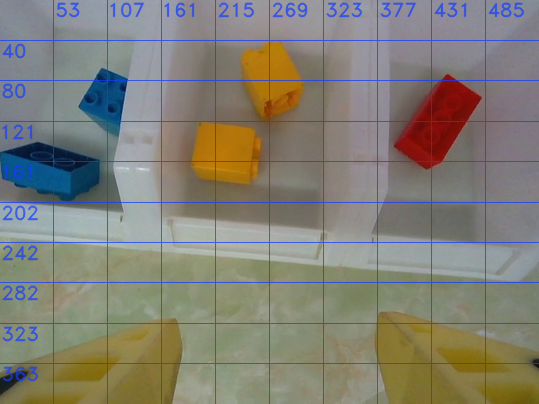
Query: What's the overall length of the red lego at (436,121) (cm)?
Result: 6.7
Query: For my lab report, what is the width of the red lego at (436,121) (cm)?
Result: 3.4
